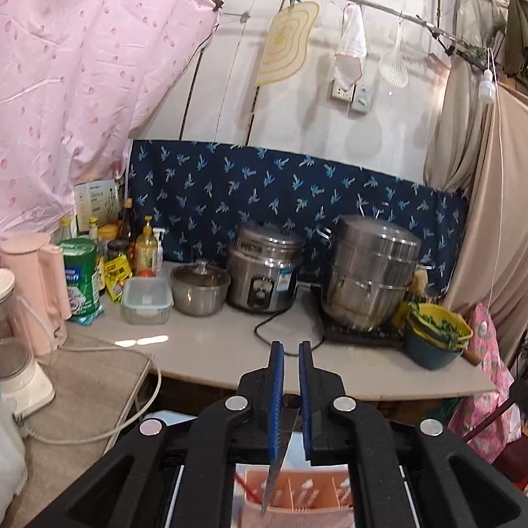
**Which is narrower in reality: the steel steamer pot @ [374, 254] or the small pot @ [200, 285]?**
small pot

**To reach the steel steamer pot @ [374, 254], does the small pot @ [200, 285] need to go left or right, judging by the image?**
right

